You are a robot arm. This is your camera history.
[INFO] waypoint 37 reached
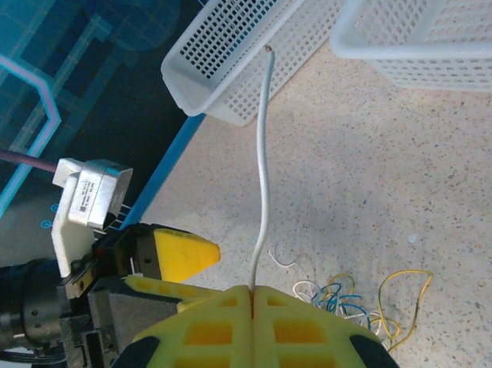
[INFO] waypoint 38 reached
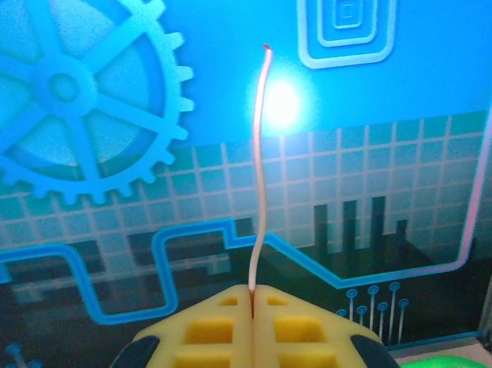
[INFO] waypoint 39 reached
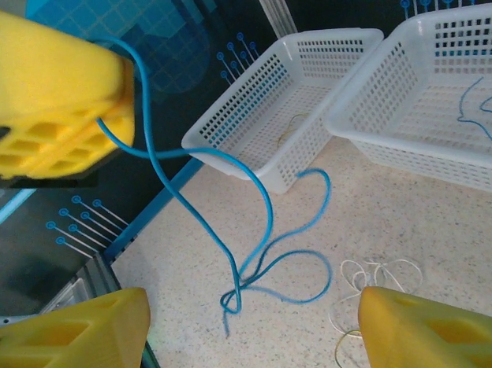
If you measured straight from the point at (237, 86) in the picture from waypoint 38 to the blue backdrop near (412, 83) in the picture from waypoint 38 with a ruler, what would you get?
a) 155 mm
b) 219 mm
b

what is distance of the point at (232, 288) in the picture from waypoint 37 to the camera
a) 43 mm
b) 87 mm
b

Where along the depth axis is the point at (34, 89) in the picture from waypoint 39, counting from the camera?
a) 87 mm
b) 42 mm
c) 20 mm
a

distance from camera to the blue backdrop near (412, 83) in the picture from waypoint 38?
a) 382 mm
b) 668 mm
a

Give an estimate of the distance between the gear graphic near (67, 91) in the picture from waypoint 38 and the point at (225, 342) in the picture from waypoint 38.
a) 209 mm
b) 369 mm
b

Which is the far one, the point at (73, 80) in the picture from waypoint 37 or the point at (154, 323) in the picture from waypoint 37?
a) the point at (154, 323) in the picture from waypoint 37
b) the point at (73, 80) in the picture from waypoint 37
b

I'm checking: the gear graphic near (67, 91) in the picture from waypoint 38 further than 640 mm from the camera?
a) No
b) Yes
a

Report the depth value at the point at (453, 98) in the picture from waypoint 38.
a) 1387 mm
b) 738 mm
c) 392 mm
c

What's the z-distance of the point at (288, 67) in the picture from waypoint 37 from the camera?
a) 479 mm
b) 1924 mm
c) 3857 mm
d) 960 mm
a

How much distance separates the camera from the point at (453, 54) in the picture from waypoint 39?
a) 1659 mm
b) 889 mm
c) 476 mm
c

